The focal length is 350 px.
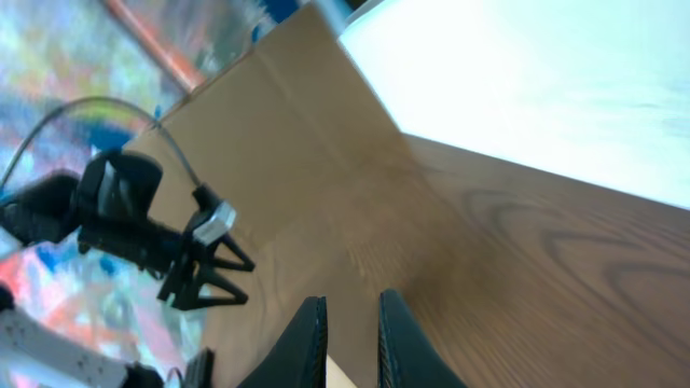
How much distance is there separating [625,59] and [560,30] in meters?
0.073

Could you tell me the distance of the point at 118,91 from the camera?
0.980 m

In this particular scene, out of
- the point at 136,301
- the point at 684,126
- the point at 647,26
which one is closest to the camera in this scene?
the point at 647,26

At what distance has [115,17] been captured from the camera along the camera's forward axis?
0.933m

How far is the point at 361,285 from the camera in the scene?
0.664 meters

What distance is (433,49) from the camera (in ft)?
2.087

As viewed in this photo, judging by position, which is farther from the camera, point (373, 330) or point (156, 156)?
point (156, 156)

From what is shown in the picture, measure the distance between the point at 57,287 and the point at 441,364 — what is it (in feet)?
4.104

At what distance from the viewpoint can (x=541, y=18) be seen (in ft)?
1.213

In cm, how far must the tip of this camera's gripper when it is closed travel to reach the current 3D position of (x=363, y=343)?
49.1

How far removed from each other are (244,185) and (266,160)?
0.108m

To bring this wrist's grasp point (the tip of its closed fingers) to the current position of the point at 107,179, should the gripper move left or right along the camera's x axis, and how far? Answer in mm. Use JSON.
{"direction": "left", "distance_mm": 251}

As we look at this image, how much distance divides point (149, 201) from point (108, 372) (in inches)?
13.63

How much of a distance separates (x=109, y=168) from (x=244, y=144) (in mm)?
707

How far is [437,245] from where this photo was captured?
2.005 ft

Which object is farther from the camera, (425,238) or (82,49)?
(82,49)

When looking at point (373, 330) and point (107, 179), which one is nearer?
point (107, 179)

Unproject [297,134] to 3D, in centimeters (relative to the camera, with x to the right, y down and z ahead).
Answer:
(-14.0, -18.2, 109.3)

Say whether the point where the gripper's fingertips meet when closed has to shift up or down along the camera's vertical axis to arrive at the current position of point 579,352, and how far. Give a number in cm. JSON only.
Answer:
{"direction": "down", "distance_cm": 12.5}

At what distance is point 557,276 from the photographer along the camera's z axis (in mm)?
422

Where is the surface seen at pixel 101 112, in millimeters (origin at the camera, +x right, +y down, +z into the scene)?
(-682, -227, 985)

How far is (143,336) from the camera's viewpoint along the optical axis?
1.057 metres

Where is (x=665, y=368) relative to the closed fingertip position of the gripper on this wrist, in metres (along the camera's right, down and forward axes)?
(0.276, 0.115, 0.201)

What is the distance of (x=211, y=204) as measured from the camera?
1.414 feet

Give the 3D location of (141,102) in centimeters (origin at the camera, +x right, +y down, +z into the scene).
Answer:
(-57.6, -25.8, 100.0)

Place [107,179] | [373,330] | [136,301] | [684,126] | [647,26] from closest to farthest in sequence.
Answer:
[647,26] < [684,126] < [107,179] < [373,330] < [136,301]

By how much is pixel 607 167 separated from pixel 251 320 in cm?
75.2
